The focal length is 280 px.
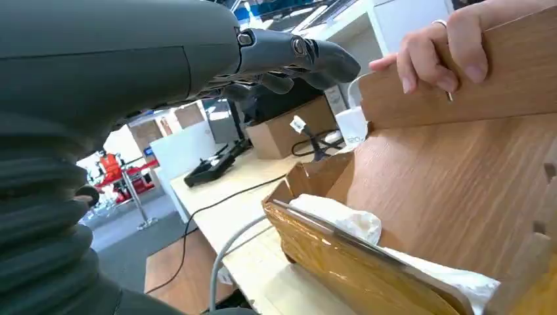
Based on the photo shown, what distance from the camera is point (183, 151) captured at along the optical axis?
5.577 feet

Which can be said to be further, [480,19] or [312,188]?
[312,188]

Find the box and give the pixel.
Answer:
[460,190]

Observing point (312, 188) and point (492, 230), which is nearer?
point (492, 230)

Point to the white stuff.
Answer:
(345, 222)

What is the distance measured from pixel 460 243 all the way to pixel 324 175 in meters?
0.143

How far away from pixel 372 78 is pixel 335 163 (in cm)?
9.5

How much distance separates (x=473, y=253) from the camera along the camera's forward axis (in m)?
0.161

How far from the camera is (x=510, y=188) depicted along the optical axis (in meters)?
0.172

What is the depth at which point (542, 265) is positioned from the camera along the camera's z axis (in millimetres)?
104

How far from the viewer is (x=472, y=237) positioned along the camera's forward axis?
0.167m

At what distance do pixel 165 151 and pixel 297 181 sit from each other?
1.564 m

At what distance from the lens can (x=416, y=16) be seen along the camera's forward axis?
541 mm

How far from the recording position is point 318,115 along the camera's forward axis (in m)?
0.921

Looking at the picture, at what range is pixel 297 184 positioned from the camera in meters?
0.278

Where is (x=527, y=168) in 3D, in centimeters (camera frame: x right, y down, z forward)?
(15.2, 0.6, 17.3)

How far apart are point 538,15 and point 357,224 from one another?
173 mm

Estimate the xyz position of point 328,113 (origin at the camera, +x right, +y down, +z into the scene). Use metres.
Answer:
(0.149, -0.152, 0.934)
